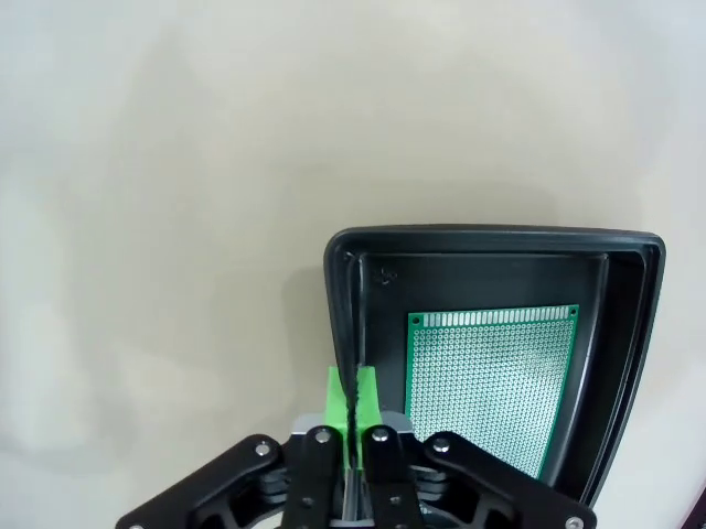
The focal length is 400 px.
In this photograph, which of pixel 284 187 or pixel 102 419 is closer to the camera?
pixel 284 187

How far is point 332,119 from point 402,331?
8.4 centimetres

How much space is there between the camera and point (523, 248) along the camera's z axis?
0.412 feet

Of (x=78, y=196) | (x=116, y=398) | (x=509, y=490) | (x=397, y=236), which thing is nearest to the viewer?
(x=509, y=490)

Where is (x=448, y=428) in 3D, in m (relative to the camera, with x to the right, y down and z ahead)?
(0.041, 0.069, 0.160)

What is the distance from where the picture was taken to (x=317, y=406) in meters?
0.170

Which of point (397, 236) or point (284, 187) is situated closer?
point (397, 236)

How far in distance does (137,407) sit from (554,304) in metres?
0.199

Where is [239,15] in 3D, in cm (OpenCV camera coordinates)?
(-4.5, -10.0, 12.9)

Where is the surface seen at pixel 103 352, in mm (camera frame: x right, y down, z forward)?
(-119, 39, 160)

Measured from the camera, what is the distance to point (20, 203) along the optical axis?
0.465 feet

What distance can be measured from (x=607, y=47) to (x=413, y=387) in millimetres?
176

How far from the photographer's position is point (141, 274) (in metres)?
0.152

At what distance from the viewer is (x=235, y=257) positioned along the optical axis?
152mm

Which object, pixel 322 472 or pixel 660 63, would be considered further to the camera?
pixel 660 63

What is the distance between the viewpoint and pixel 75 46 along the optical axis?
126mm

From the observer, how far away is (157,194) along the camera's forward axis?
14.5 cm

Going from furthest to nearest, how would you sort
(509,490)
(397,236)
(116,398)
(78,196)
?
(116,398) → (78,196) → (397,236) → (509,490)

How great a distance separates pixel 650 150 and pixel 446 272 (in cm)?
12.2

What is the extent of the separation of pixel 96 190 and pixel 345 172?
107mm

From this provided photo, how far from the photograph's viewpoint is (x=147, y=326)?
0.518 ft

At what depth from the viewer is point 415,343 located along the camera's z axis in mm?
150

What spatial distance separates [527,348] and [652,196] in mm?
99
